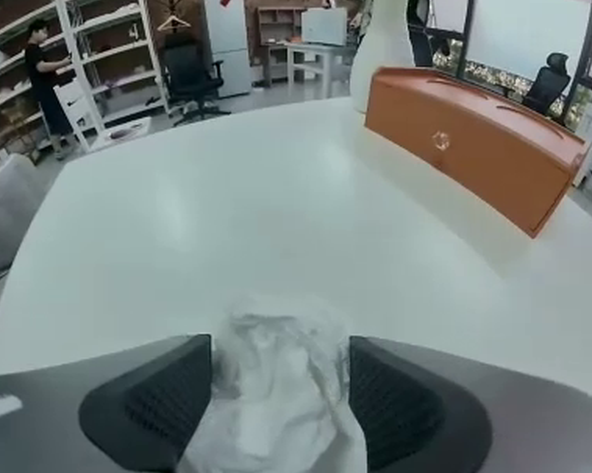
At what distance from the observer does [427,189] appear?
0.682ft

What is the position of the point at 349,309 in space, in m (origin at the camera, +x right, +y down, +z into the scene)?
(0.031, 0.043, 0.134)

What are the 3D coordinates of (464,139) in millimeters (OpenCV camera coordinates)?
(162, -89, 190)

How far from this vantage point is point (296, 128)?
0.305m

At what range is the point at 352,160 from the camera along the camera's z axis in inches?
9.65

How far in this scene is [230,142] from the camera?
284 mm

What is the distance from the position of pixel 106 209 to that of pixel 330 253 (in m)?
0.221

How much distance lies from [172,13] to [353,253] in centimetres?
384.7

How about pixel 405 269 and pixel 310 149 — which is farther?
pixel 310 149

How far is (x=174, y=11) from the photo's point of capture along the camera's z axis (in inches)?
81.73

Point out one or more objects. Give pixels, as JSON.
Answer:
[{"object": "crumpled white paper", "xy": [272, 439]}]

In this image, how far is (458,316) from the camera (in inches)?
5.00

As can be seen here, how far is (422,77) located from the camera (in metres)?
0.271

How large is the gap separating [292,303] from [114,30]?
12.918ft

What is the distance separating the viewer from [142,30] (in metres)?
2.017

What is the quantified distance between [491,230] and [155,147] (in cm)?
40.2

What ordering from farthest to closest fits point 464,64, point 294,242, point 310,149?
point 464,64
point 310,149
point 294,242

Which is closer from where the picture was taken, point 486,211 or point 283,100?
point 486,211
